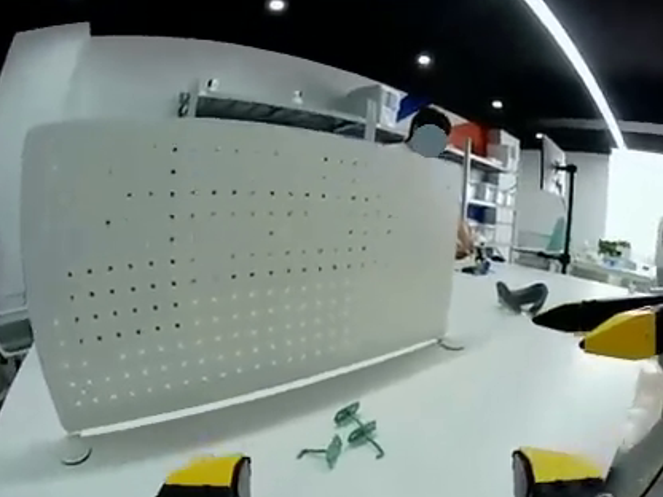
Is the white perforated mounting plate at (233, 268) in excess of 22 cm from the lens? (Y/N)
Y
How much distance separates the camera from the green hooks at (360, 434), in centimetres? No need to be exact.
Approximately 35 cm.
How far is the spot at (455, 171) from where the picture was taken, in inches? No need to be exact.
The camera is 25 in from the spot at (455, 171).
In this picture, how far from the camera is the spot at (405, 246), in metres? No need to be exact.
Maybe 0.57 m.
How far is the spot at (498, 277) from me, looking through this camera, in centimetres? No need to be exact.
That's 143 cm.
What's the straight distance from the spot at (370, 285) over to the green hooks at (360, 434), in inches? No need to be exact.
roughly 10 in
